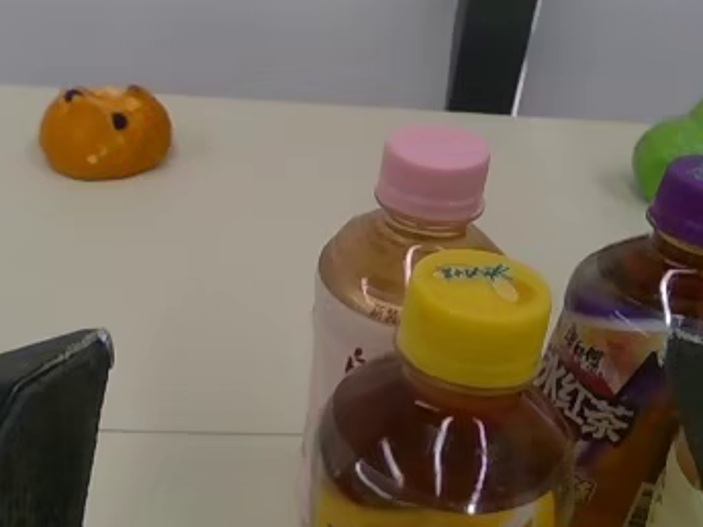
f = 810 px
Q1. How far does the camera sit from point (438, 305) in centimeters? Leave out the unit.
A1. 15.6

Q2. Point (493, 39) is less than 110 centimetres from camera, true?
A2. Yes.

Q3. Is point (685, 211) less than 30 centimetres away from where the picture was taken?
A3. Yes.

